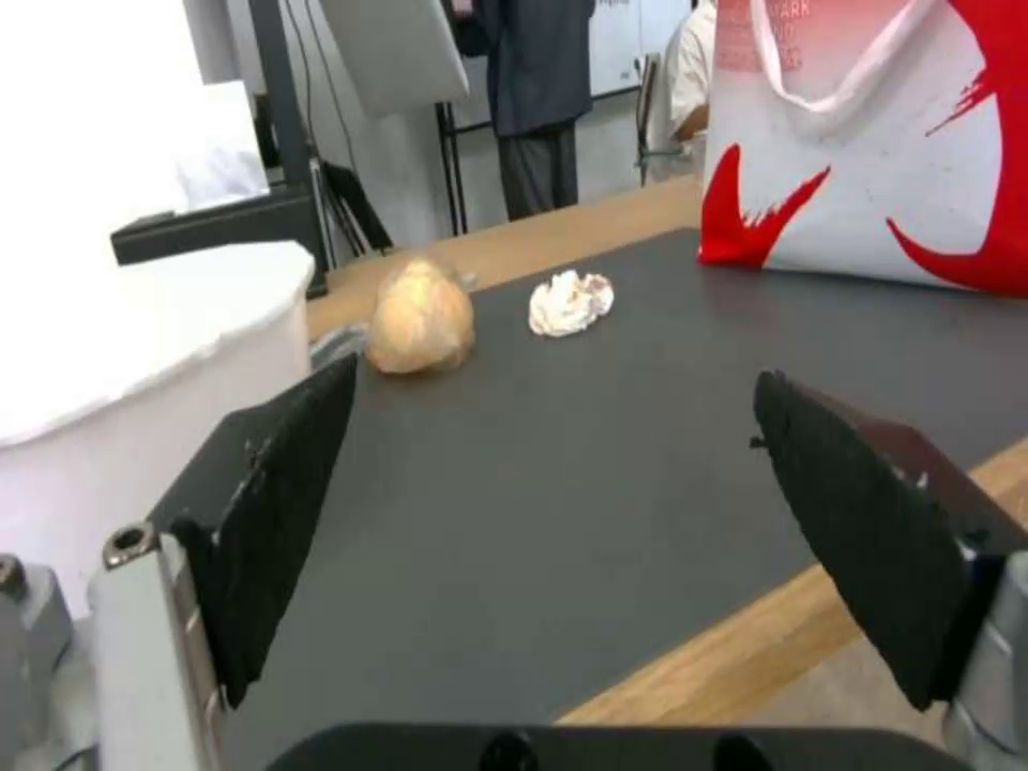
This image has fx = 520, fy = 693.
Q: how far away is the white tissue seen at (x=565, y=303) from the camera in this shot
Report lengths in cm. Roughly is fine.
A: Around 40 centimeters.
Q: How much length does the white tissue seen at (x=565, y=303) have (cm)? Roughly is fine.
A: Around 7 centimeters.
